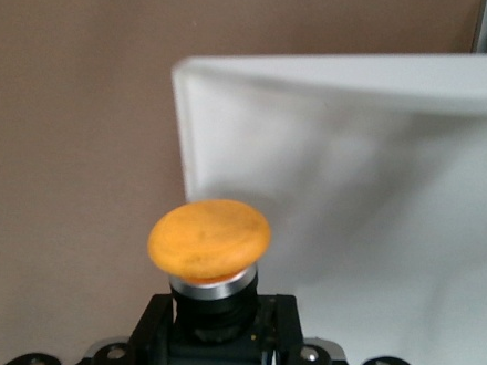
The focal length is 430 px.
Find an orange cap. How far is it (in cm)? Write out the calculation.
Position in the image: (205, 241)
Edge pixels: (148, 253), (269, 229)
Size in pixels = √((269 - 148)² + (253 - 229)²) = 123 px
Physical size ≈ 3.9 cm
Depth = focal length · physical size / size in pixels = 430 · 3.9 / 123 = 13.6 cm
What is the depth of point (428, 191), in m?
0.172
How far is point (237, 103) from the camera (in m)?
0.161
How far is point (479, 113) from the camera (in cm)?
15.3
